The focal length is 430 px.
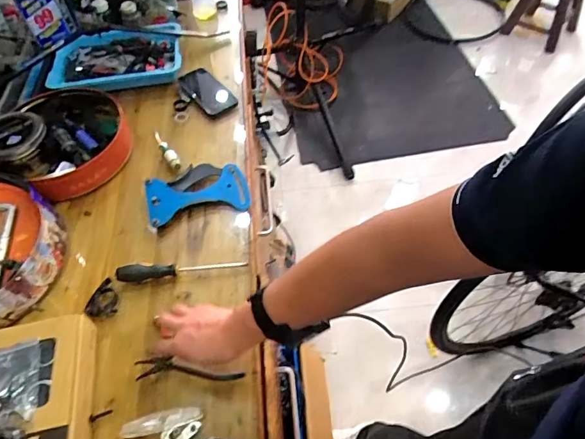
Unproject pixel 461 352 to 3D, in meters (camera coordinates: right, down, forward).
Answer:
(0.524, 0.413, 1.335)

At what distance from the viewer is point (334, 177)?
1963 millimetres

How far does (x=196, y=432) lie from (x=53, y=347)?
24.7 centimetres

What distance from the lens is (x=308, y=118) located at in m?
2.198

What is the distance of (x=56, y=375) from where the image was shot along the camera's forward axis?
1.968 feet

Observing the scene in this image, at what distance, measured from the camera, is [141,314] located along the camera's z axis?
27.81 inches

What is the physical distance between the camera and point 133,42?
108.0 centimetres

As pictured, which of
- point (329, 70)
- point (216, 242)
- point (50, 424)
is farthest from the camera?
point (329, 70)

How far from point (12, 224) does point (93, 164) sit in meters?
0.183

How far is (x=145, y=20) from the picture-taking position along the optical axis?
1.162 metres

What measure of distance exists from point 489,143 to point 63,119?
1905mm

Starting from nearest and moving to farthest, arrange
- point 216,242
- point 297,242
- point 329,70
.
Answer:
1. point 216,242
2. point 297,242
3. point 329,70

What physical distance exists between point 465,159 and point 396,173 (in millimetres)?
360

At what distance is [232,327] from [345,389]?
946 mm

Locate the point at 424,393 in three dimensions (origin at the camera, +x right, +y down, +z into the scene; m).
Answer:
(0.413, 0.546, 1.343)

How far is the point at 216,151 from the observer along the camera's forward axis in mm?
896

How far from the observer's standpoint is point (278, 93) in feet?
7.411

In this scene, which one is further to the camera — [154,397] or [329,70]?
[329,70]

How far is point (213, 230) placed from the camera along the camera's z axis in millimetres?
787

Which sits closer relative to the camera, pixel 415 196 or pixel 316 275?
pixel 316 275

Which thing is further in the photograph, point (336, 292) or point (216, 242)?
point (216, 242)

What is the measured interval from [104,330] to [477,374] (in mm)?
1145

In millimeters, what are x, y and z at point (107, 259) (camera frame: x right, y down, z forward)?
(-357, 77, 815)
